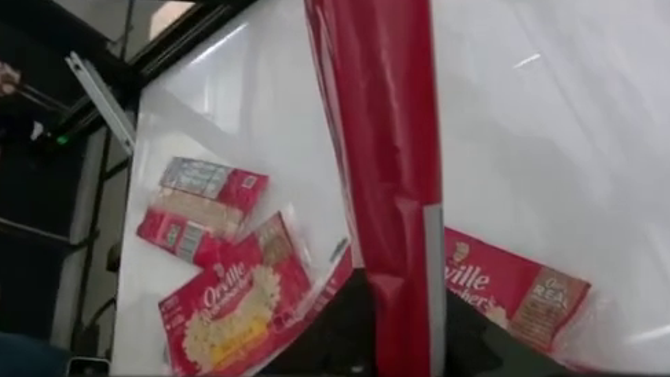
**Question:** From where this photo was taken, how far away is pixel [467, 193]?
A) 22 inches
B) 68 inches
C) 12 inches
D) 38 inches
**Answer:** C)

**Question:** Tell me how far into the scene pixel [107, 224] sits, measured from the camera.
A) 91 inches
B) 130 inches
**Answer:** A)

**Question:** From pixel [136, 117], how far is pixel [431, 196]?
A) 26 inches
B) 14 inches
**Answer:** A)

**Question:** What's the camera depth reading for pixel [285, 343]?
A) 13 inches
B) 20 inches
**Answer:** A)

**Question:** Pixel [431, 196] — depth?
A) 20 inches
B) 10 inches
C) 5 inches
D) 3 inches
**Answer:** D)

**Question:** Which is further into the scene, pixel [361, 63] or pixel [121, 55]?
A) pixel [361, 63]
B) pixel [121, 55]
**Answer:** B)

